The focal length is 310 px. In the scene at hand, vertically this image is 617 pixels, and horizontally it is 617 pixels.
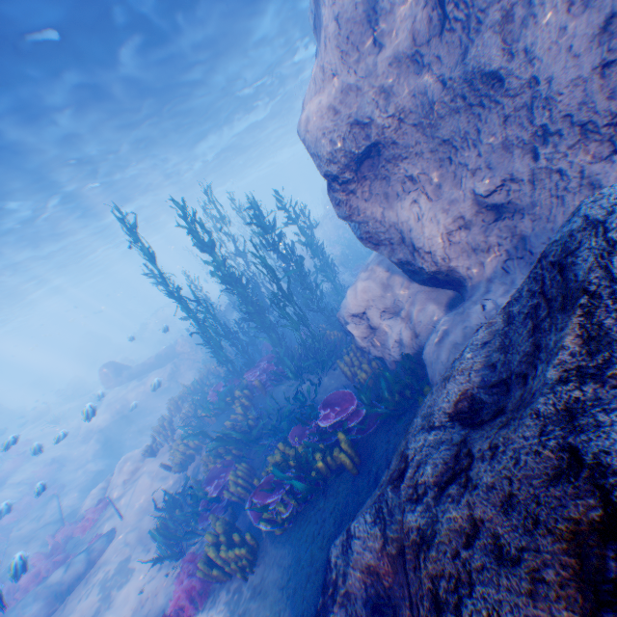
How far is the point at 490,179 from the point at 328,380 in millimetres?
6727

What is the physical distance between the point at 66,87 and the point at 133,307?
56.5 metres

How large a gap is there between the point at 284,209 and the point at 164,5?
712 cm

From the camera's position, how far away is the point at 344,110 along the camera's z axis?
653 centimetres

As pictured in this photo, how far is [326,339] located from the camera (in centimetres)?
1158

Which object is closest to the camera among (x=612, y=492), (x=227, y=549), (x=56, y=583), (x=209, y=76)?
(x=612, y=492)

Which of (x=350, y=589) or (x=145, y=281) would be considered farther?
(x=145, y=281)

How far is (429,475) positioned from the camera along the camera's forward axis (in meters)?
3.18

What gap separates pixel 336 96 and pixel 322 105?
357 mm

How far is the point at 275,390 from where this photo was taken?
404 inches

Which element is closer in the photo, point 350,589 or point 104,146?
point 350,589

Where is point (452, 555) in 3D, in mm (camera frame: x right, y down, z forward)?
(1119, 1919, 2395)

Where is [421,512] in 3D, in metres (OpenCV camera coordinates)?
(1.10, 1.97, 2.98)

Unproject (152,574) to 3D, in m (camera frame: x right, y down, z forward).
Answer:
(-4.16, 7.09, 8.23)

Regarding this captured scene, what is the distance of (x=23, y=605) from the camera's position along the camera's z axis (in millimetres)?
8867

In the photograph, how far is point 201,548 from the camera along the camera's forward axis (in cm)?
805

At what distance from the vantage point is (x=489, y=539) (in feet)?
7.13

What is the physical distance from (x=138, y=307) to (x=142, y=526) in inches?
2260

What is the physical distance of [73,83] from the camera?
33.6 ft

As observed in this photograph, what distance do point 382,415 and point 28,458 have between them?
26726 mm

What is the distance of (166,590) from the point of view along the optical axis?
752 cm

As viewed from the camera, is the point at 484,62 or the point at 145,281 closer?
the point at 484,62

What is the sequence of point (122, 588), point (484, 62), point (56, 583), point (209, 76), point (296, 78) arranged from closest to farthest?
point (484, 62) < point (122, 588) < point (56, 583) < point (209, 76) < point (296, 78)
